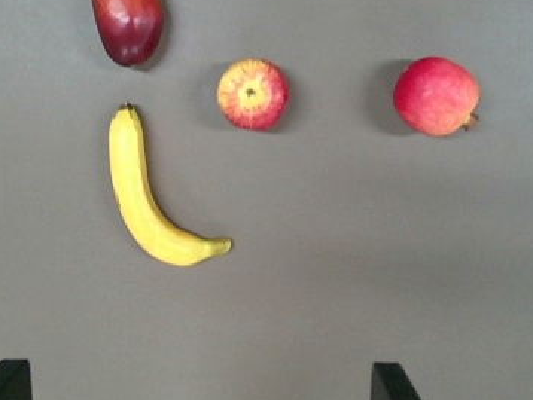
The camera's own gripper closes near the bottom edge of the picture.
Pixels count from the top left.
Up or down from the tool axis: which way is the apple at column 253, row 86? up
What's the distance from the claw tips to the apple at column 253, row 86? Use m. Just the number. 0.419
